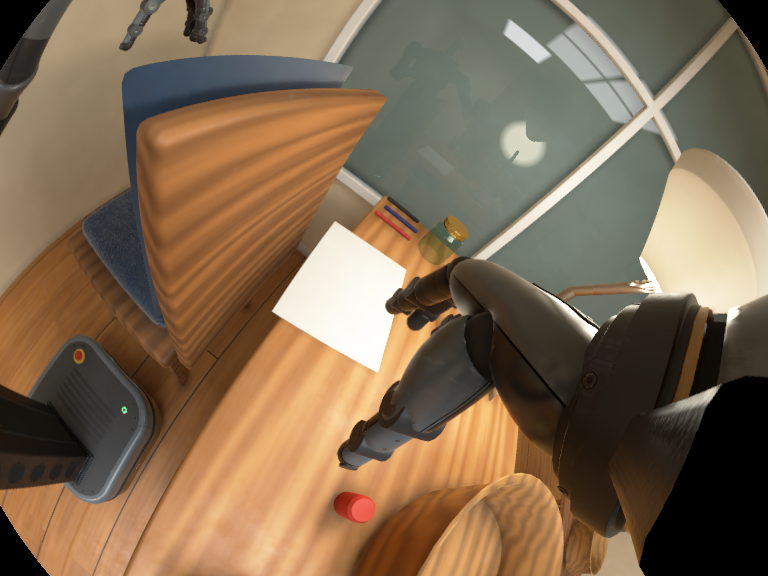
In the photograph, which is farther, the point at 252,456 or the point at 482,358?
the point at 252,456

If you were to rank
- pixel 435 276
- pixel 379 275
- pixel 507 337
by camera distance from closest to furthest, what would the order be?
pixel 507 337
pixel 435 276
pixel 379 275

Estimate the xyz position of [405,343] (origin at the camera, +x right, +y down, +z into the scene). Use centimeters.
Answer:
(4.6, 11.8, 55.4)

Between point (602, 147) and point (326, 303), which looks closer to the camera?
point (326, 303)

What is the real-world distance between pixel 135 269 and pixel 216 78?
0.50 m

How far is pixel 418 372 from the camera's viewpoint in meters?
0.09

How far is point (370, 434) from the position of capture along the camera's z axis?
110 millimetres

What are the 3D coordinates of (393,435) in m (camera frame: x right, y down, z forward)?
(0.004, 0.064, 0.103)

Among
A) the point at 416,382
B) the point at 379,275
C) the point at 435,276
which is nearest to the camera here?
the point at 416,382

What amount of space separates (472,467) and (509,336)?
0.57 m

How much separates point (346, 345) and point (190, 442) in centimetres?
81.9

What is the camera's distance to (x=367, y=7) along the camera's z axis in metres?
0.55

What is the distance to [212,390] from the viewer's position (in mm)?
836

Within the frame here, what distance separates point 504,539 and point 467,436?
0.943 feet

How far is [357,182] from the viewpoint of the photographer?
3.386 ft

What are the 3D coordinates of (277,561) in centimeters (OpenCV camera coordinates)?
(-14.6, 37.5, 20.3)

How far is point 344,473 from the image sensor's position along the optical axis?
339mm

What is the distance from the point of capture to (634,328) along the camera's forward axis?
0.04 metres

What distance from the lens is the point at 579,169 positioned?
2.299ft

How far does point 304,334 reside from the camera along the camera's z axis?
1.431 feet

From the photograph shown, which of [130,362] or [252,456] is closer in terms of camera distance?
[252,456]

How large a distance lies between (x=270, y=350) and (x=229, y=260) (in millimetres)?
153

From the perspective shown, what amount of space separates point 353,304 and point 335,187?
2.582 ft
